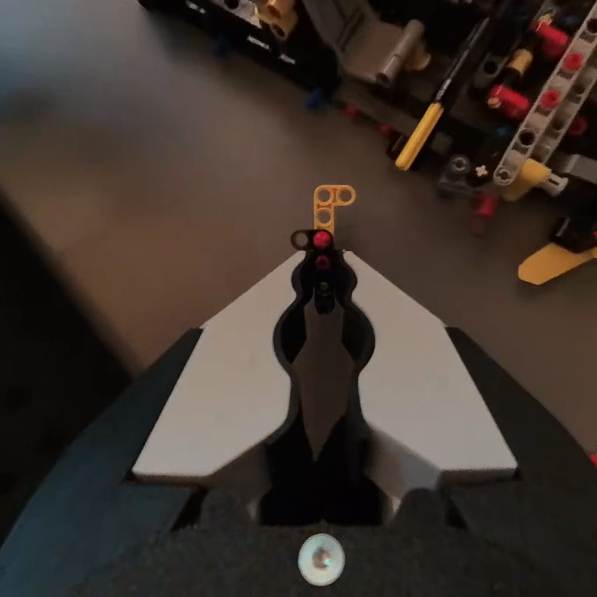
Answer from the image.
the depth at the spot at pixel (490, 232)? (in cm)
Around 15.5 centimetres.
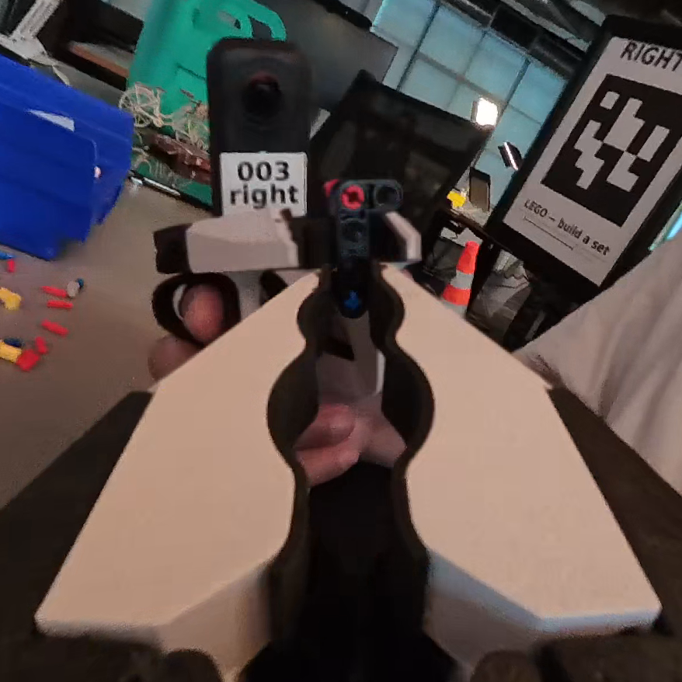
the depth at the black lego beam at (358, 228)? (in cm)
Around 13.9 centimetres.
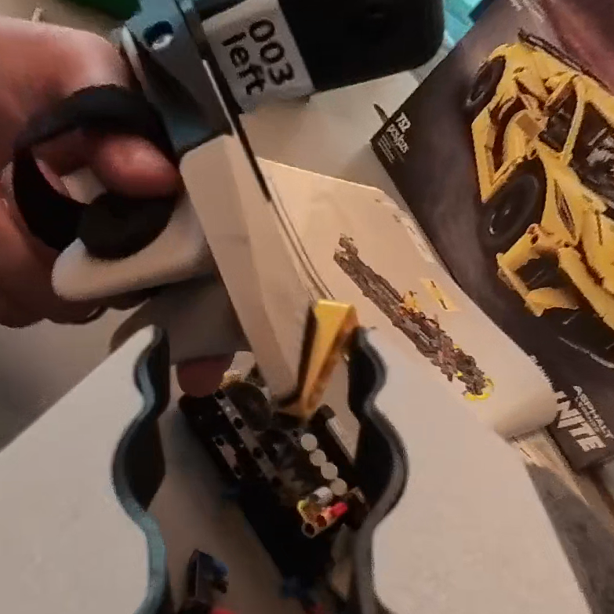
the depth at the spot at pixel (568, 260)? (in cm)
Around 53.9 centimetres.
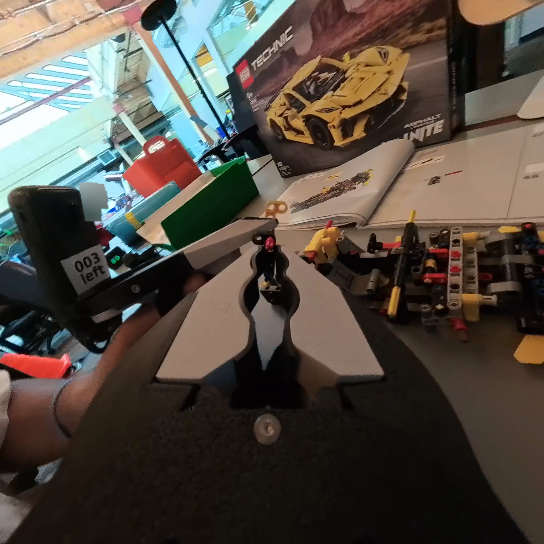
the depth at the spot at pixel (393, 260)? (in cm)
Around 19.1 centimetres.
